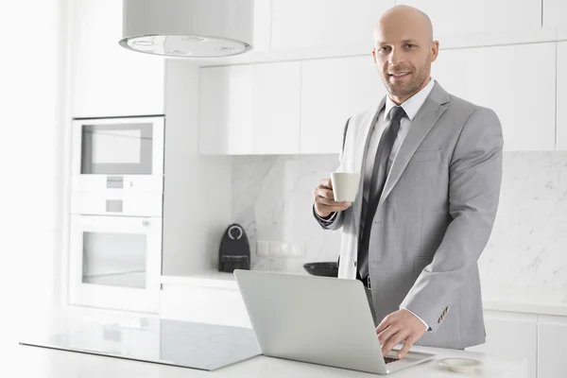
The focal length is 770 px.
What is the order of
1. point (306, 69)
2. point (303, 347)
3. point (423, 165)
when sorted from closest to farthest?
point (303, 347)
point (423, 165)
point (306, 69)

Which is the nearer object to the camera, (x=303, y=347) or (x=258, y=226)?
(x=303, y=347)

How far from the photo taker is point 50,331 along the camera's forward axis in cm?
212

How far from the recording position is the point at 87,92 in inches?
162

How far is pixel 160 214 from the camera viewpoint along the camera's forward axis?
3896 mm

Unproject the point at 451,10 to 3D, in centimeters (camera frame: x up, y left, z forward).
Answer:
(77, -72, 333)

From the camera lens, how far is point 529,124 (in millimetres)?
3297

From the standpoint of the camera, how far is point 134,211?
3969 mm

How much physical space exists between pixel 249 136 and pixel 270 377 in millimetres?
2477

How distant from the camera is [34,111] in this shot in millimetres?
4055

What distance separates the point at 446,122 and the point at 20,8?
2708 millimetres

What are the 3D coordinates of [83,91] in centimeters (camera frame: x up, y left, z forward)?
(52, 107, 413)

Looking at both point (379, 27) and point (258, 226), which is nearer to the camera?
point (379, 27)

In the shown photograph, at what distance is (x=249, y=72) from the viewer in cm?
396

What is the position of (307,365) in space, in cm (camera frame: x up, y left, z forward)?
(-38, -5, 168)

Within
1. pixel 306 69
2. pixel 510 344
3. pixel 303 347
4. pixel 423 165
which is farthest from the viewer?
pixel 306 69

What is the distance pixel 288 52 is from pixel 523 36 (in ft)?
3.58

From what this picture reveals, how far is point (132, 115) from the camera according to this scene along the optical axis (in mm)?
3980

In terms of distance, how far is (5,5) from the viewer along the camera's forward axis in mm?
3930

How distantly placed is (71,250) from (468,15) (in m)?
2.38

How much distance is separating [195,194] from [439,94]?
216 centimetres

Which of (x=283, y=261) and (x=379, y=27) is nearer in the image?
(x=379, y=27)

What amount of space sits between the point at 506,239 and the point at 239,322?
52.2 inches
